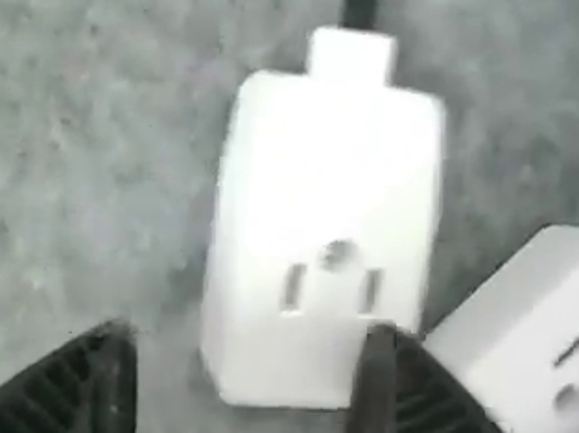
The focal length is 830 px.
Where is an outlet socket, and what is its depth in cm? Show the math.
Location: (329, 234)
Edge pixels: (302, 407), (348, 30)
Span in the image = √((348 − 302)² + (407 − 30)²) = 380 px
Physical span ≈ 5.8 cm
Distance from the camera = focal length × physical span / span in the image = 830 × 5.8 / 380 = 12.7 cm
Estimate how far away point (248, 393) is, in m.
0.127
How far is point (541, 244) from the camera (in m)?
0.141
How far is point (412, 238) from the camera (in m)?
0.126
